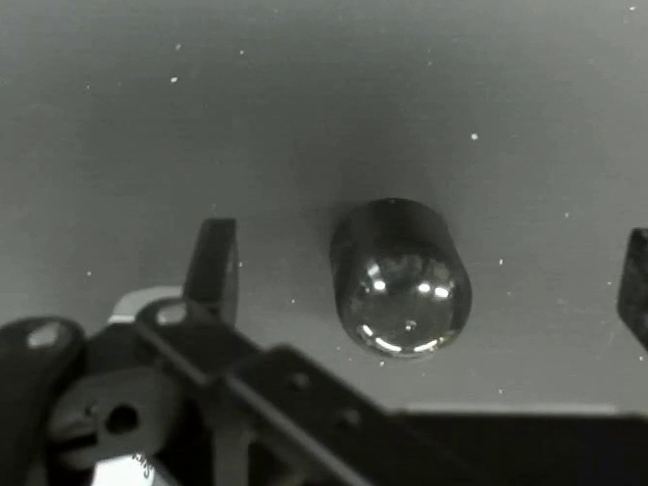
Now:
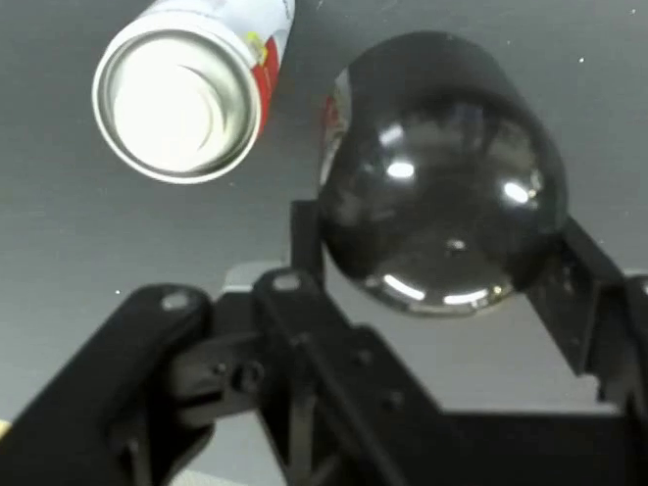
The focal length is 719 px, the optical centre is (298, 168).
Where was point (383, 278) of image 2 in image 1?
moved
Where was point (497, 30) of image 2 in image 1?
hidden
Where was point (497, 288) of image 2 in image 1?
moved
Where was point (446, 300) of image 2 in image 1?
moved
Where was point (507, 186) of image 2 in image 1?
moved
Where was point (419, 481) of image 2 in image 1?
on the gripper
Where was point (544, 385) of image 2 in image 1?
out of view
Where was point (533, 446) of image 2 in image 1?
on the gripper
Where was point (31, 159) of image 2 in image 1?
out of view
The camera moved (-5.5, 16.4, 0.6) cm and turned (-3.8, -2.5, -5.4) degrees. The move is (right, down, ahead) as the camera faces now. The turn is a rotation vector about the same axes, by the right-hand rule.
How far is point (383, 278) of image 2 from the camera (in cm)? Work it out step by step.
Same point in image 1: it moved, so can't triangulate
Depth by eye ≈ 14.2 cm
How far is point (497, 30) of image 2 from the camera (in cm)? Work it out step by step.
Same point in image 1: hidden, so can't triangulate
Depth by eye ≈ 34.3 cm
